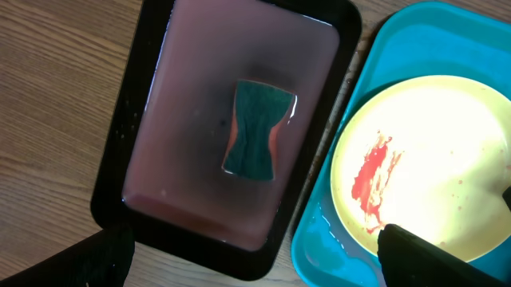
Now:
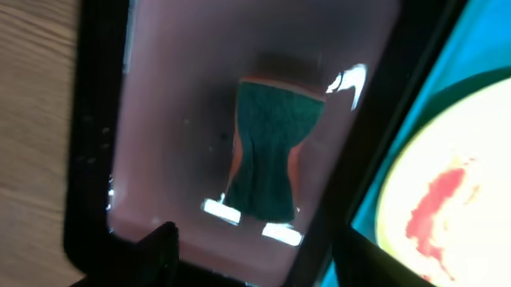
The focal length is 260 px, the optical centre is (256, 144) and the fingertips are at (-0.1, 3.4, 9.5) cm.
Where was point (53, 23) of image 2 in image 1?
[105, 40]
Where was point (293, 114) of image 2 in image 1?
[273, 101]
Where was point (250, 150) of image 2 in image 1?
[243, 128]
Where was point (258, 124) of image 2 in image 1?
[250, 109]
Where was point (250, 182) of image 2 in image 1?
[242, 152]
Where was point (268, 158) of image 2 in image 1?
[256, 133]
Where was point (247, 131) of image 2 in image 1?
[242, 115]
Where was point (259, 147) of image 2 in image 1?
[250, 124]
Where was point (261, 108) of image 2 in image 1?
[252, 98]
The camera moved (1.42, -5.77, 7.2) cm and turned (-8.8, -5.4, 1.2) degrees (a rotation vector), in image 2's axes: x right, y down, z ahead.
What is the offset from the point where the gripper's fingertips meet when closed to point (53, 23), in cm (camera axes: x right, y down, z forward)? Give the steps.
Match in image 1: (105, 40)
Lens distortion: small
With the camera's turn undone = (105, 40) rotated by (8.8, 5.4, -1.2) degrees = (124, 0)
Shift in x = 124 - 53 = 71 px
Pixels from centre = 124 - 256 = -132 px
Depth = (focal length · move right - pixels from centre · move ahead) / shift = (260 · 1.42 - (-132) · 7.2) / 71 = (369.2 - (-950.4)) / 71 = 1319.6 / 71 = 18.6 cm
Right of the camera ≈ -14.7 cm
Down from the camera ≈ -8.8 cm
From the fingertips = (right, down, depth) - fingertips = (-14.7, -8.8, 18.6) - (-0.1, 3.4, 9.5) = (-14.6, -12.2, 9.1) cm
Would the fingertips close on that exact spot? no
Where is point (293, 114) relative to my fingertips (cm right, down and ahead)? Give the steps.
Match in image 1: (273, 101)
Lens distortion: small
With the camera's turn undone = (273, 101) rotated by (8.8, 5.4, -1.2) degrees = (298, 57)
Shift in y = 57 - 114 = -57 px
Pixels from centre = 57 - 144 = -87 px
Depth = (focal length · move down - pixels from centre · move ahead) / shift = (260 · (-5.77) - (-87) · 7.2) / (-57) = (-1500.2 - (-626.4)) / (-57) = -873.8 / (-57) = 15.3 cm
Right of the camera = (x - centre x) · depth / focal length = (293 - 256) · 15.3 / 260 = 2.2 cm
Down from the camera = (y - centre y) · depth / focal length = (114 - 144) · 15.3 / 260 = -1.8 cm
From the fingertips = (right, down, depth) - fingertips = (2.2, -1.8, 15.3) - (-0.1, 3.4, 9.5) = (2.3, -5.2, 5.8) cm
Would the fingertips close on that exact spot? no
